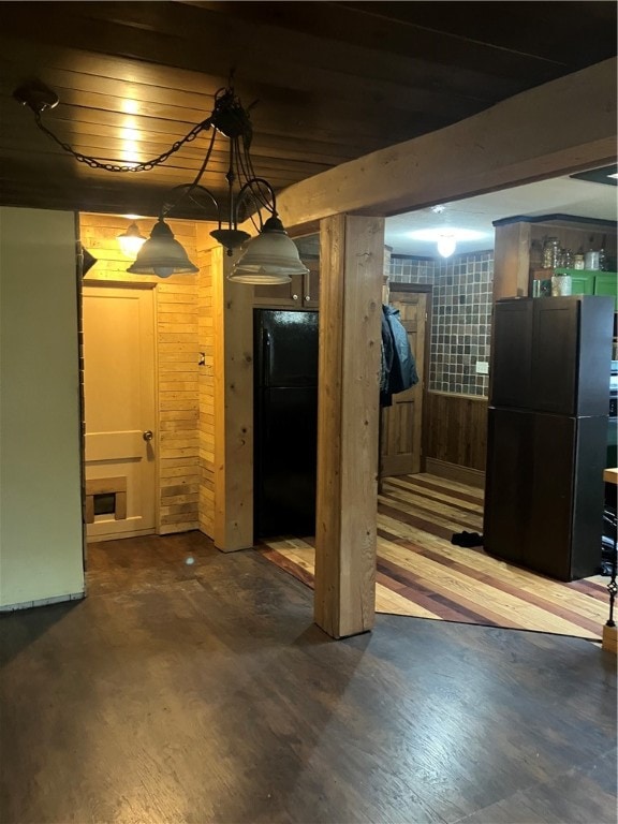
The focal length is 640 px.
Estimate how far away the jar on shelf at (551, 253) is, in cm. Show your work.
Edge pixels: (551, 237), (551, 269)
Actual span ≈ 24.3 cm
Apparent span = 269 - 237 = 32 px
Depth = focal length · actual span / apparent span = 640 · 24.3 / 32 = 486.0 cm
